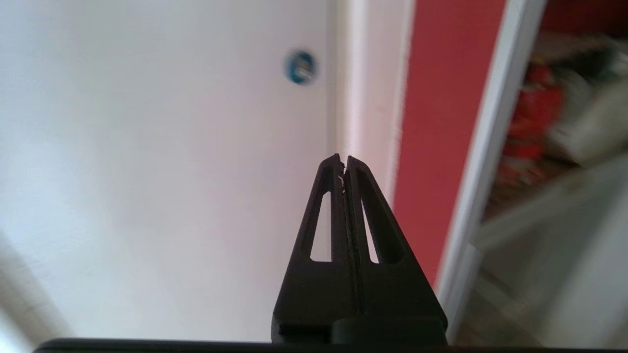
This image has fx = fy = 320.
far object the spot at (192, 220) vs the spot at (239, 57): The spot at (192, 220).
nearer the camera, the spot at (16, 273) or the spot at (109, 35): The spot at (109, 35).
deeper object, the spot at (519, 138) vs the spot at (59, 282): The spot at (519, 138).
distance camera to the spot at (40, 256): 0.456 m.
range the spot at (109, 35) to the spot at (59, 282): 0.375 m.
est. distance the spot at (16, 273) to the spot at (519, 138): 0.874 m.
